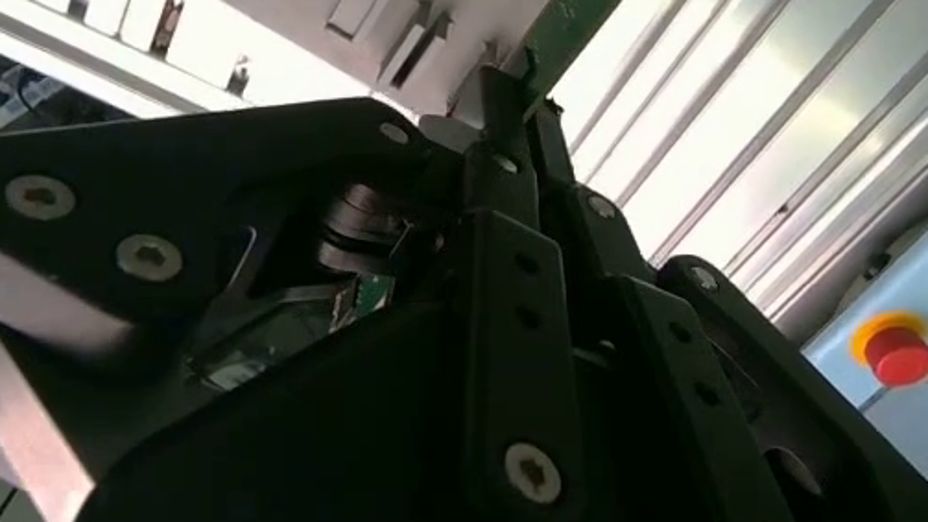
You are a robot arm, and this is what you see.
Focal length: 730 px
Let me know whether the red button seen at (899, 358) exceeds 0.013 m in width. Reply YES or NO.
YES
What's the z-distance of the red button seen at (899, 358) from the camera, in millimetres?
355 mm
